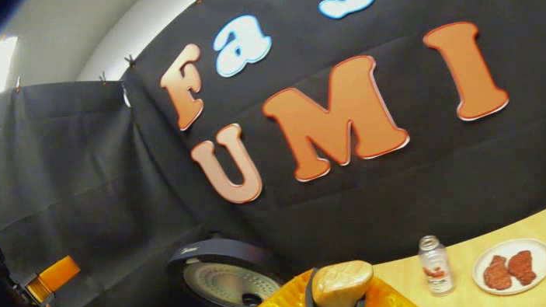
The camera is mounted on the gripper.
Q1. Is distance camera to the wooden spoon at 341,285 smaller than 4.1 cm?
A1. no

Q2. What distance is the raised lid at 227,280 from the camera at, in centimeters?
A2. approx. 38.2 cm

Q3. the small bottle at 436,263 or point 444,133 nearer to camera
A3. the small bottle at 436,263

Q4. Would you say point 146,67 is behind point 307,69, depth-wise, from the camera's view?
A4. yes

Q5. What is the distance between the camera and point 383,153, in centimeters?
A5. approx. 63.7 cm

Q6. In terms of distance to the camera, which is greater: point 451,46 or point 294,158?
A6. point 294,158

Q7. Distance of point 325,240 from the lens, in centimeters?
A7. approx. 79.6 cm

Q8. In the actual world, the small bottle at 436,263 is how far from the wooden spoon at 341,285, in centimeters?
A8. approx. 45.0 cm

